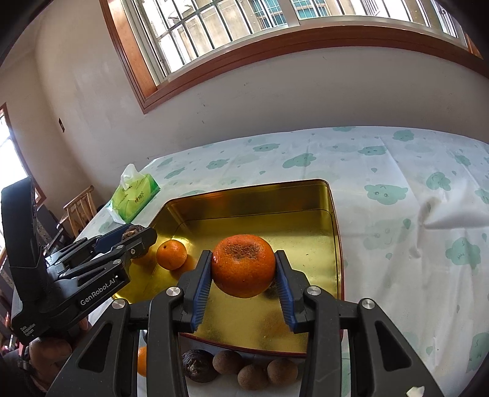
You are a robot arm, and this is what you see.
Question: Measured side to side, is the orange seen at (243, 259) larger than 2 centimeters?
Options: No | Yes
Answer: Yes

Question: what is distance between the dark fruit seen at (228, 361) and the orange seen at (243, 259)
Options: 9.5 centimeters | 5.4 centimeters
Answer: 9.5 centimeters

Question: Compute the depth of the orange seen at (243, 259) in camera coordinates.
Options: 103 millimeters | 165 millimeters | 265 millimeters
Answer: 103 millimeters

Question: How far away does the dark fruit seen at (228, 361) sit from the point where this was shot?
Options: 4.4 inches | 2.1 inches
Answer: 4.4 inches

